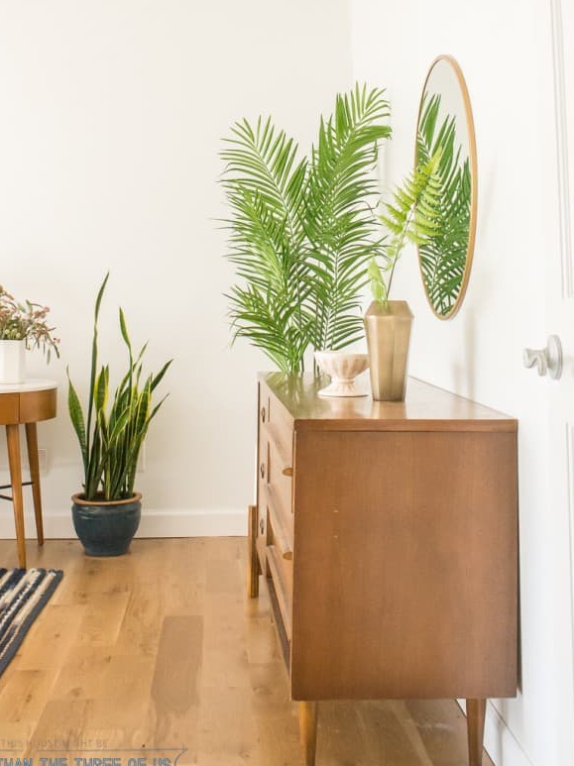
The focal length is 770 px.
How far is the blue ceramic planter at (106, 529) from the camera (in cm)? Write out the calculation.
Edges: (71, 518), (140, 518)
Actual size ≈ 30.4 cm
Size in pixels = 140 − 71 = 69 px
Distance from the camera = focal length × actual size / size in pixels = 770 × 30.4 / 69 = 339.2 cm
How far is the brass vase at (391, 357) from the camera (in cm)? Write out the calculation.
Edges: (388, 300), (388, 402)
Actual size ≈ 27.6 cm
Size in pixels = 402 − 300 = 102 px
Distance from the camera = focal length × actual size / size in pixels = 770 × 27.6 / 102 = 208.4 cm
